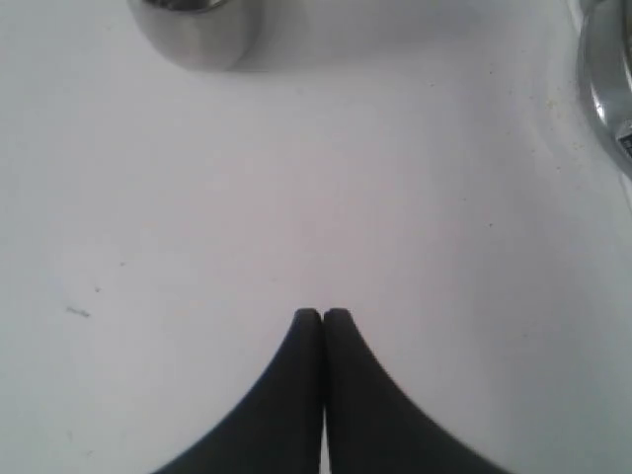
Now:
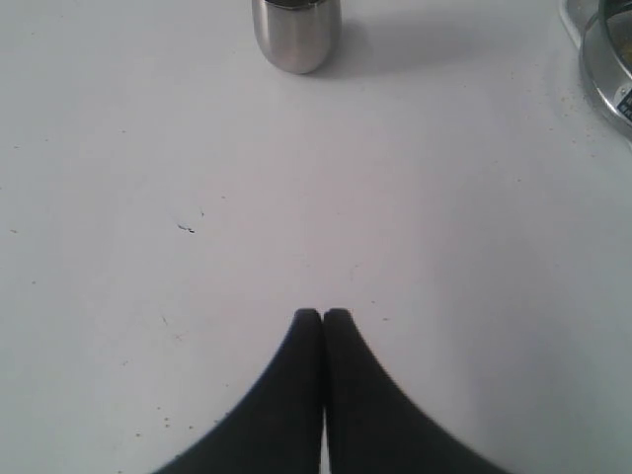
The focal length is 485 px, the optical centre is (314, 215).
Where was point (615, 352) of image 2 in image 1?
[575, 438]
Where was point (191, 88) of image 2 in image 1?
[57, 95]
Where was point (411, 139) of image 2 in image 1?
[362, 171]
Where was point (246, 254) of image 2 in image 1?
[159, 349]
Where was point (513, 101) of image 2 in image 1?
[491, 109]
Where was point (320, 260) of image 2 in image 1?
[252, 350]
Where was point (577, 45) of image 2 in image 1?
[576, 26]
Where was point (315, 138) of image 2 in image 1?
[239, 174]
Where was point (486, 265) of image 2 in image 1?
[446, 344]
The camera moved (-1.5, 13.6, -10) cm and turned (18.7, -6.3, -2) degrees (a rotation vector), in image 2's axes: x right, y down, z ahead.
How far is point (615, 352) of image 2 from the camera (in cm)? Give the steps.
In image 1: (575, 438)
Lens distortion: small
Without the rotation = (575, 438) rotated by (-18.7, 6.3, 2) degrees = (719, 721)
Parallax in y = 721 − 352 = 369 px
Pixels from centre = 721 − 215 = 506 px
Depth = (focal length × move down − pixels from centre × move ahead) ÷ parallax = (485 × 13.6 − 506 × (-10)) ÷ 369 = (6596 − (-5060)) ÷ 369 = 11656 ÷ 369 = 31.6 cm
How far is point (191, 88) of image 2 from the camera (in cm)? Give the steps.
In image 1: (57, 95)
Lens distortion: small
Without the rotation = (57, 95) rotated by (-18.7, 6.3, 2) degrees = (129, 250)
Parallax in y = 250 − 88 = 162 px
Pixels from centre = 250 − 215 = 35 px
Depth = (focal length × move down − pixels from centre × move ahead) ÷ parallax = (485 × 13.6 − 35 × (-10)) ÷ 162 = (6596 − (-350)) ÷ 162 = 6946 ÷ 162 = 42.9 cm
